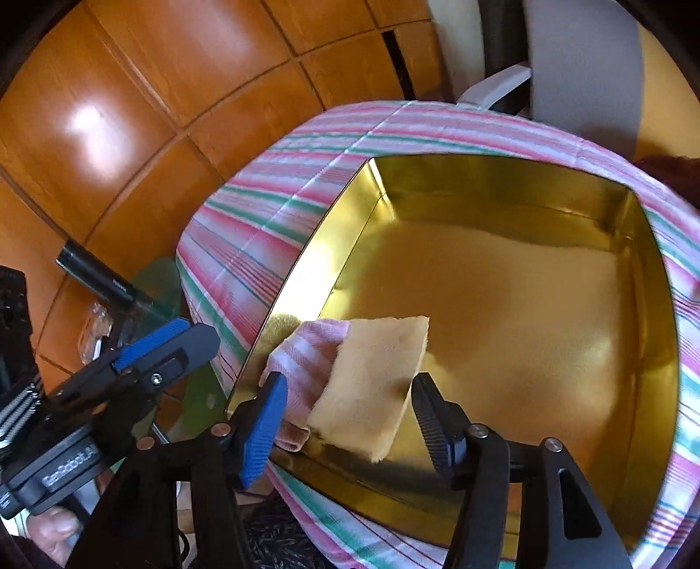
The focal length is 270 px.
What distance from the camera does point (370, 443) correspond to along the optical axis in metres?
0.108

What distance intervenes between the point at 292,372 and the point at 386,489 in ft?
0.287

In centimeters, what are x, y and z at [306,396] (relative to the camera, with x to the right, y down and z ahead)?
(-2.4, 5.1, 13.8)

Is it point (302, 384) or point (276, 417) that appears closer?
point (276, 417)

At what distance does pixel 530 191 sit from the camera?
0.552ft

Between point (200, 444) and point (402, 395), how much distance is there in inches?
3.45

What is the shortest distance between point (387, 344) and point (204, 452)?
0.320 ft

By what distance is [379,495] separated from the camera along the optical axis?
0.395ft

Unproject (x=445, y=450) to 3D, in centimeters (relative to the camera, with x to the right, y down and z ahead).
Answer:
(2.8, 4.4, 6.7)

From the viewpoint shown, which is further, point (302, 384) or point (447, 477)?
point (302, 384)

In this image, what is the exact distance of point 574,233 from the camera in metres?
0.148

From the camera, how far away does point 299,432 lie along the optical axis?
13.4cm

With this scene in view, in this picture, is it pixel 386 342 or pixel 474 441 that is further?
pixel 386 342

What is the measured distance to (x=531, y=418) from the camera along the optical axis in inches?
4.48

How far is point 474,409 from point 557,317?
8.0 cm

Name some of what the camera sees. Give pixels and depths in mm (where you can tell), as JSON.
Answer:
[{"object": "yellow sponge", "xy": [372, 385], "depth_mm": 123}, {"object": "rolled pink-striped cloth", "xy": [306, 350], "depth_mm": 150}, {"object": "black cylinder", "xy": [96, 276]}, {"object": "open gold tin", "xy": [525, 307]}]

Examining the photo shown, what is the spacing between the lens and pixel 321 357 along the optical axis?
146 mm

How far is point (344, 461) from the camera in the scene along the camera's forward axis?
140 millimetres
